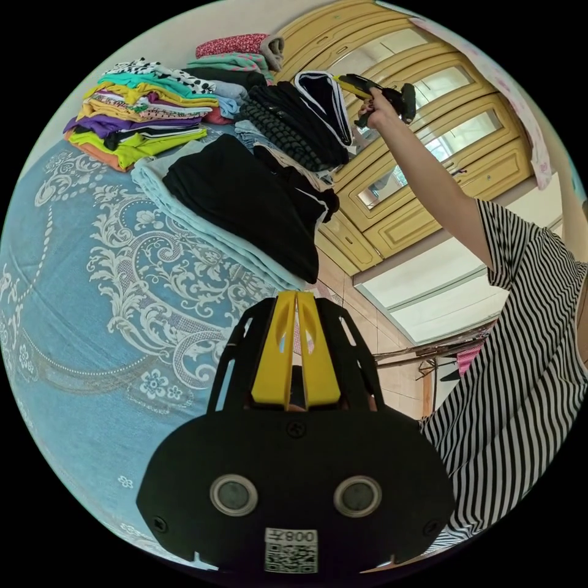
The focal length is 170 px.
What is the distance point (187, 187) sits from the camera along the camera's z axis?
0.211 metres

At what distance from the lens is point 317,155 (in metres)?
0.433

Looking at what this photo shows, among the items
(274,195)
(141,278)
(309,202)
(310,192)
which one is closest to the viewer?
(141,278)

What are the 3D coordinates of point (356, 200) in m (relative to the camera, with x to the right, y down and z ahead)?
(0.443, -0.699, 1.081)

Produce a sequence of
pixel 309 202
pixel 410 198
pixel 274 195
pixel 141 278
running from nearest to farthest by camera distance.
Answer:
pixel 141 278, pixel 274 195, pixel 309 202, pixel 410 198

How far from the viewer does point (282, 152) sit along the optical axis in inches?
18.27

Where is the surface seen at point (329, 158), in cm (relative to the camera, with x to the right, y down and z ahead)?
(11.1, -45.4, 44.7)

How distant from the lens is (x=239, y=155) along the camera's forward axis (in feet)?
0.940

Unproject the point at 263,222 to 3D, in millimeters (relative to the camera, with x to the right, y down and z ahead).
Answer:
(-60, -140, 301)

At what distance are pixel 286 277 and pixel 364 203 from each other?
1.137 metres

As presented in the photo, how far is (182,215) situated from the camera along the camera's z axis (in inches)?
9.27

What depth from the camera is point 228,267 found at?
0.289 metres

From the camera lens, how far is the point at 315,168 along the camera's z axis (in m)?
0.474

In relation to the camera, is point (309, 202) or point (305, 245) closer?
point (305, 245)

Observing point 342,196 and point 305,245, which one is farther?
point 342,196

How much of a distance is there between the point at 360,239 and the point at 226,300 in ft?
4.393

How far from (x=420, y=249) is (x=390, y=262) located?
0.305 meters

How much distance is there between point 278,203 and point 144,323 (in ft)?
1.108

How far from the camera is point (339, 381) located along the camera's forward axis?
0.219 feet

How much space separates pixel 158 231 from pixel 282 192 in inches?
11.04

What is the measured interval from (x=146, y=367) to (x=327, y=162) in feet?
2.231

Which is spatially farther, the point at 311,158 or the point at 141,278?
the point at 311,158

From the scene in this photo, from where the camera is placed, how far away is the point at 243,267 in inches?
12.05
